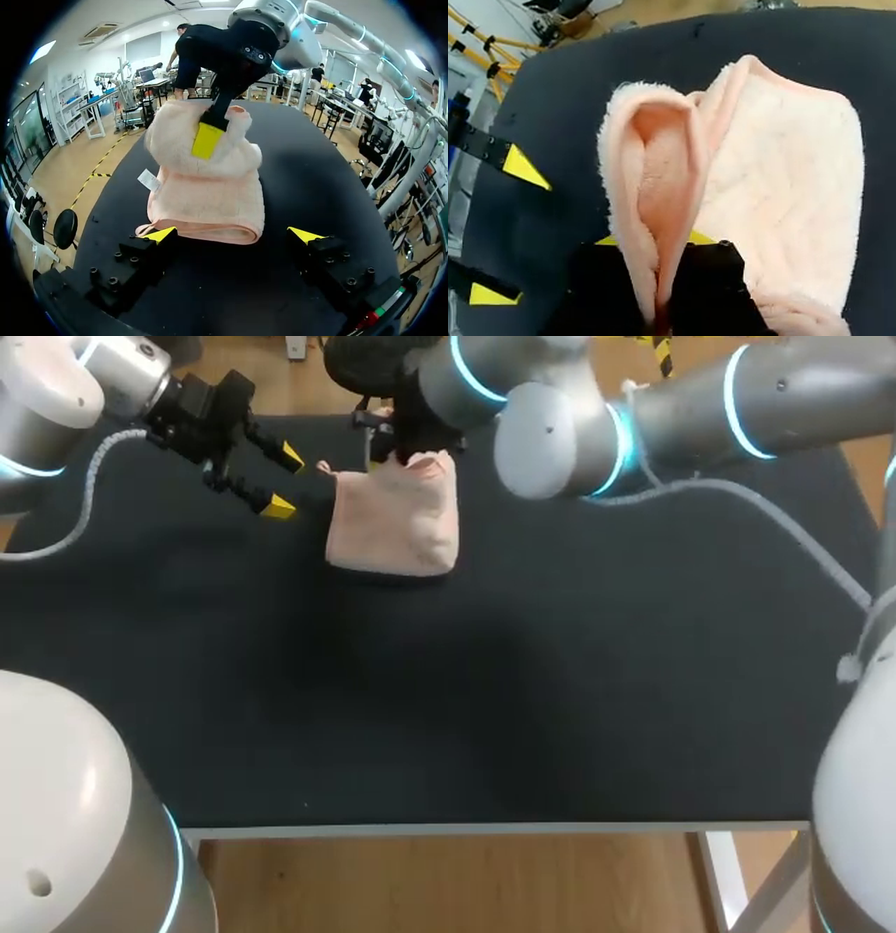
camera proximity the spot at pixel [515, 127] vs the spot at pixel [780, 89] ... the spot at pixel [780, 89]
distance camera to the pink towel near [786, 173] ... 175 mm
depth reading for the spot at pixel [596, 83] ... 326 mm
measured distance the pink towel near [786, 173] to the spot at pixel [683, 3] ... 1470 mm
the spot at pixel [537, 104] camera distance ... 375 mm
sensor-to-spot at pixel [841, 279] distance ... 145 mm
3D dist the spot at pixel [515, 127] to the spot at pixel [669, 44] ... 303 mm
